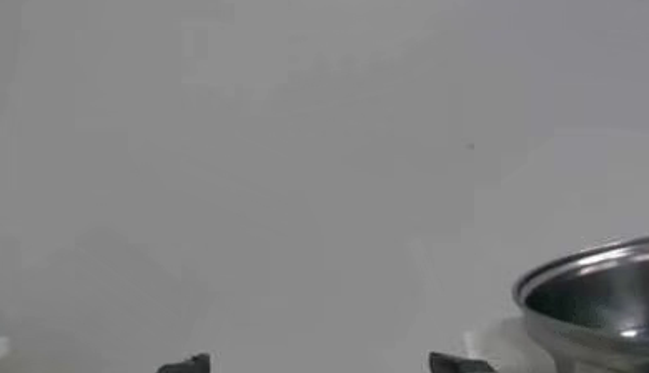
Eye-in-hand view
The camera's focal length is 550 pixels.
The camera sees pixel <633, 27> at a depth of 68 cm.
Pixel <633, 27> and pixel <207, 69> sit about 51 cm from each other.
Looking through the camera, pixel <325, 0> is about 69 cm away.
